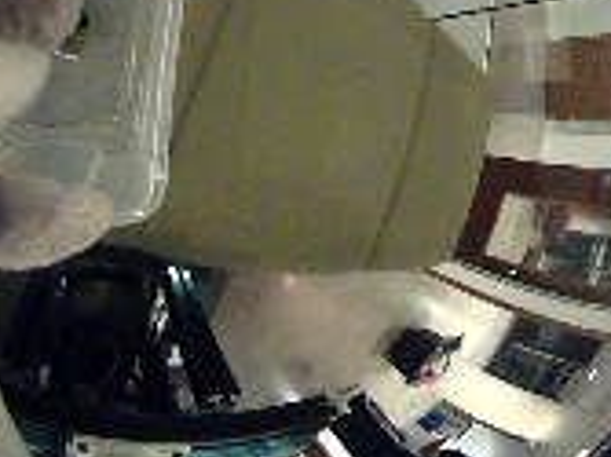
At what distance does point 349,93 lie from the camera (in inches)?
20.83

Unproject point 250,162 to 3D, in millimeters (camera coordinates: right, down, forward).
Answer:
(-96, -111, 474)

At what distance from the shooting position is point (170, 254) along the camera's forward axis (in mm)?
478

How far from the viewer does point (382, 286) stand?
186.2cm

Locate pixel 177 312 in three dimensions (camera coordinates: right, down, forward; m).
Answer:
(-0.217, 0.168, 0.495)

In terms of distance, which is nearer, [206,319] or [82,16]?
[82,16]

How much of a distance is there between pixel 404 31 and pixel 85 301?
996 mm

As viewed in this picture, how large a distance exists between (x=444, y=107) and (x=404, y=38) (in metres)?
0.284

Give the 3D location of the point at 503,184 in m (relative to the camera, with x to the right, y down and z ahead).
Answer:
(1.453, -0.165, 1.859)

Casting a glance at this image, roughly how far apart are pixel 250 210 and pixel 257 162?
91 mm

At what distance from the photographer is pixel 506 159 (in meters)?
1.826

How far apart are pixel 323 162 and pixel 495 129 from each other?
2017 mm

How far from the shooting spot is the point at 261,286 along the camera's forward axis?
1.289 m

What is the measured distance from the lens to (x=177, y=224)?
1.502ft

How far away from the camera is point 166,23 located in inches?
6.65

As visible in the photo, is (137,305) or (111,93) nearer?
(111,93)

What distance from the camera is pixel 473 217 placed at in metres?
2.019

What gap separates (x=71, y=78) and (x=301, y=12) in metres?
0.418

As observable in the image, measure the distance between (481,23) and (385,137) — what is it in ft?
7.838

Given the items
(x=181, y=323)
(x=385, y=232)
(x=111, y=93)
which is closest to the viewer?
(x=111, y=93)

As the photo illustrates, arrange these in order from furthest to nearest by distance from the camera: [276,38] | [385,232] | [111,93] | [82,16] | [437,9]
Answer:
[437,9] → [385,232] → [276,38] → [111,93] → [82,16]

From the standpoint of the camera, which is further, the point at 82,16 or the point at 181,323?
the point at 181,323

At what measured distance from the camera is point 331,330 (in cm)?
172.8
